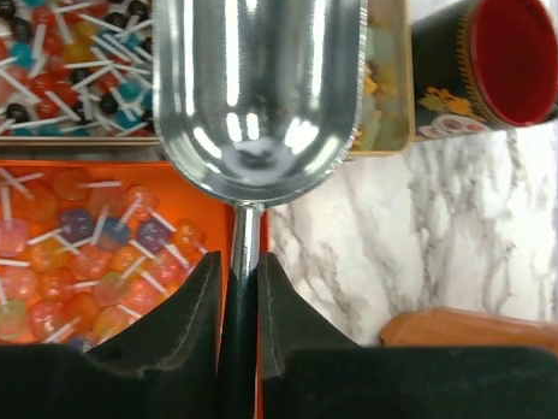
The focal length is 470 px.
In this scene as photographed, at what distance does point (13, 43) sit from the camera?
275 mm

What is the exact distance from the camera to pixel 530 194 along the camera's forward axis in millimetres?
534

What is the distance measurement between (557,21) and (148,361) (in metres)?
0.651

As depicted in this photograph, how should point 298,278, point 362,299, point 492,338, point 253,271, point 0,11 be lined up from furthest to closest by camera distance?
point 362,299
point 298,278
point 492,338
point 0,11
point 253,271

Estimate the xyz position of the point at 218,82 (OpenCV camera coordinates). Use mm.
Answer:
(-17, -36, 133)

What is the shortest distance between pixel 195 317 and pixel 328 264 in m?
0.313

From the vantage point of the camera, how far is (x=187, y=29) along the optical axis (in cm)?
13.0

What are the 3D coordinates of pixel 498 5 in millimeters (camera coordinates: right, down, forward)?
(164, -152, 354)

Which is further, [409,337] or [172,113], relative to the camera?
[409,337]

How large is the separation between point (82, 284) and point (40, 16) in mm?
168

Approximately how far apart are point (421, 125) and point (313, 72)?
0.924 feet

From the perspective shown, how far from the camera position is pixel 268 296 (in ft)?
0.341

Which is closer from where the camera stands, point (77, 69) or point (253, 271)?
point (253, 271)

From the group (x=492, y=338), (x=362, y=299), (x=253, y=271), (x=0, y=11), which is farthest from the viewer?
(x=362, y=299)

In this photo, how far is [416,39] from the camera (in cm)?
37.3

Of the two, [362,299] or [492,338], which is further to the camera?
[362,299]

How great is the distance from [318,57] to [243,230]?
0.054m

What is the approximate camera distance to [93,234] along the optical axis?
0.298 meters

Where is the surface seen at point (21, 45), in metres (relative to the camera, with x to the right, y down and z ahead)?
(-0.155, -0.099, 0.274)

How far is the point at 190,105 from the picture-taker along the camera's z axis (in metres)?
0.133

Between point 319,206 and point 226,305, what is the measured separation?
27.5 cm

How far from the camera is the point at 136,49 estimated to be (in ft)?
1.001

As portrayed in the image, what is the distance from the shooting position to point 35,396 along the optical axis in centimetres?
3.3
